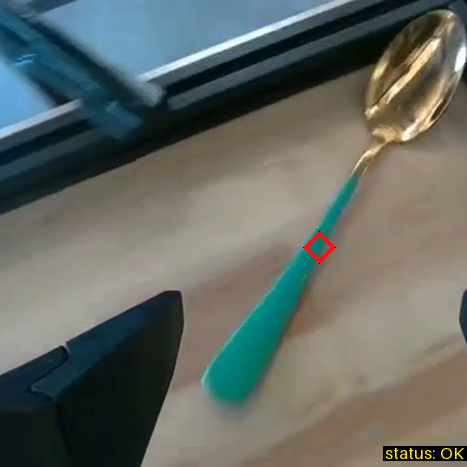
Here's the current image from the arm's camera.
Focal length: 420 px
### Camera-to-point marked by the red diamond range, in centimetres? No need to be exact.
17 cm

